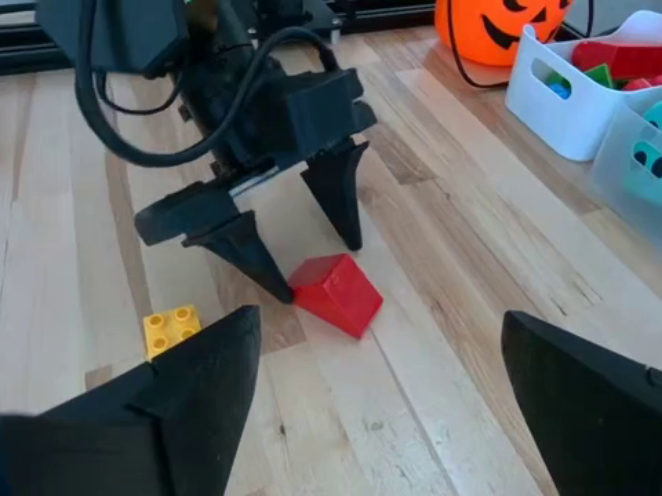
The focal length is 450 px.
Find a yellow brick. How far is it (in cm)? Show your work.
Position in the image: (171, 331)
Edges: (144, 338), (199, 320)
Span in pixels = sqrt((199 - 144)**2 + (338 - 320)**2) = 58 px
Physical span ~ 3.3 cm
Depth = focal length * physical span / span in pixels = 450 * 3.3 / 58 = 25.6 cm
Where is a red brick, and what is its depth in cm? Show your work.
Position in the image: (338, 294)
Edges: (298, 267), (378, 311)
Span in pixels = sqrt((378 - 298)**2 + (311 - 267)**2) = 91 px
Physical span ~ 6.2 cm
Depth = focal length * physical span / span in pixels = 450 * 6.2 / 91 = 30.7 cm
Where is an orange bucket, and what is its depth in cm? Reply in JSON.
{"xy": [508, 31], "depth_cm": 50.4}
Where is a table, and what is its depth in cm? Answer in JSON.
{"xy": [24, 207], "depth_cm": 34.9}
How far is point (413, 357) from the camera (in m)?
0.292
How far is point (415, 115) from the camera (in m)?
0.478
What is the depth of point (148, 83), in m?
0.477
